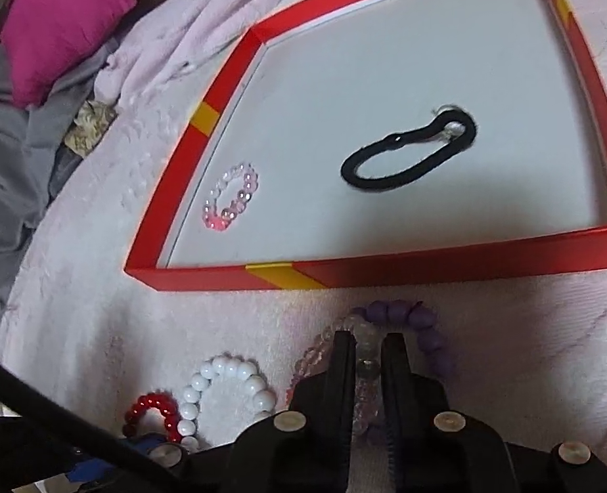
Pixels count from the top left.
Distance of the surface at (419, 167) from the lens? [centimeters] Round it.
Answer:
18cm from the camera.
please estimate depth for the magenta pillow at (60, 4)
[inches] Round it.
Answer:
The magenta pillow at (60, 4) sits about 26in away.
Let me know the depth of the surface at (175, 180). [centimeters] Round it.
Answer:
Depth: 28cm.
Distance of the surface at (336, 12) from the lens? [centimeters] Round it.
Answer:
32cm from the camera.
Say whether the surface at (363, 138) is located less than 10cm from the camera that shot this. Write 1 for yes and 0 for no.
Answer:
0
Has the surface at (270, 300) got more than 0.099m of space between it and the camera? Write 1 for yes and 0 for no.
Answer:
1
